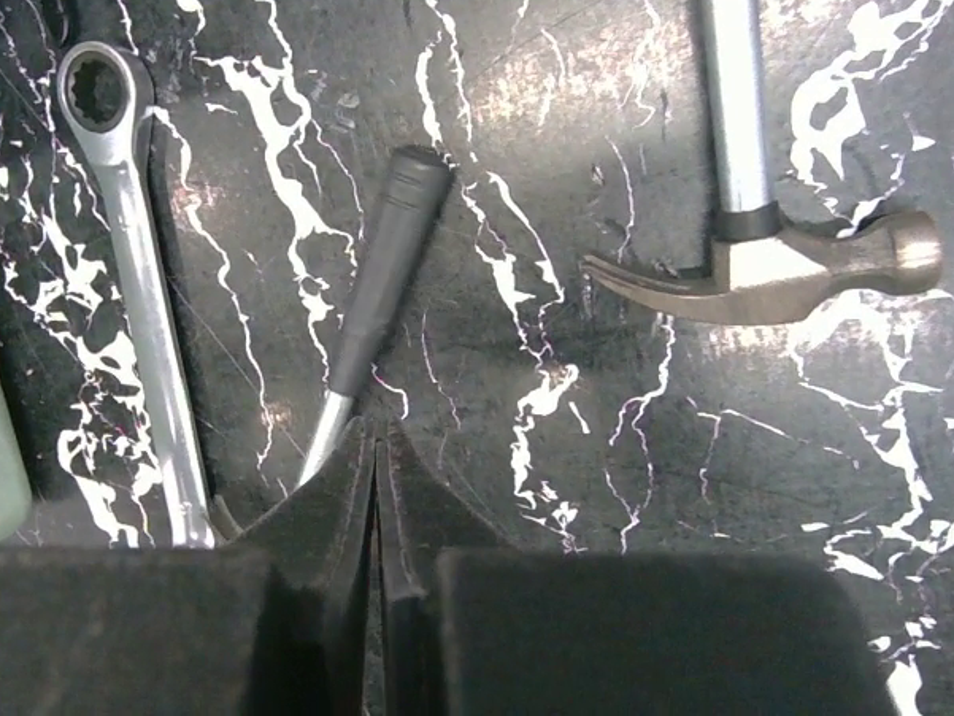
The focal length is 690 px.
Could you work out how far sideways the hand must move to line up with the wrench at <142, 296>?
7.8 cm left.

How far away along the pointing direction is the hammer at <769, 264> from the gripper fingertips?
Roughly 4.1 cm ahead of the tips.

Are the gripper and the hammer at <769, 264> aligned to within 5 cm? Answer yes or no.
no

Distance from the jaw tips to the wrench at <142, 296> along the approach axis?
9.0 cm ahead.

